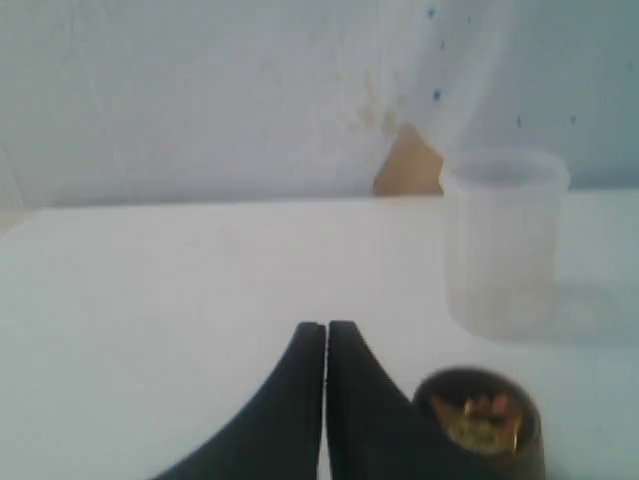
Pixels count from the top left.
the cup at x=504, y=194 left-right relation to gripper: right
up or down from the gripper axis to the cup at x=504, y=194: down
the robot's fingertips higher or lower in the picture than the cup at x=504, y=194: lower
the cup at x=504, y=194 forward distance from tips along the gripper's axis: 10.1 inches
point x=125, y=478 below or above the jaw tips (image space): below
